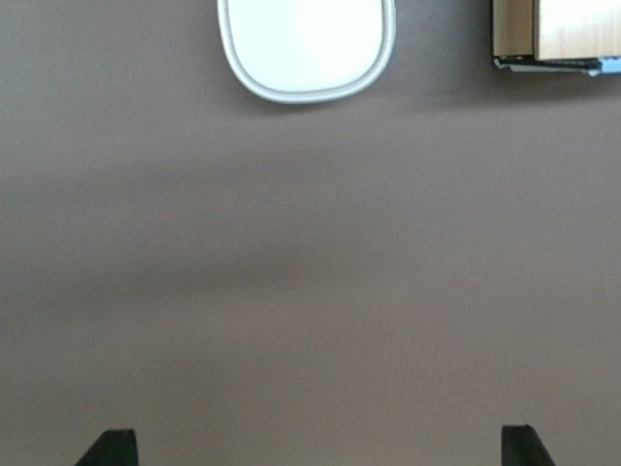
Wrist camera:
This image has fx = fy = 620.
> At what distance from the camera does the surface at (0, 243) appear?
674 millimeters
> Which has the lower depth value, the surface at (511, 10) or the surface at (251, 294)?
The surface at (511, 10)
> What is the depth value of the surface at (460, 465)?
711 millimeters
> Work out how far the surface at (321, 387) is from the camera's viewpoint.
695 millimeters
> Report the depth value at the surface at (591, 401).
678 millimeters
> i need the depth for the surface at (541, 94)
590 millimeters
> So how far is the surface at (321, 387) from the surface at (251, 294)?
133 millimeters
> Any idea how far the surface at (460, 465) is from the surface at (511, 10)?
505 millimeters
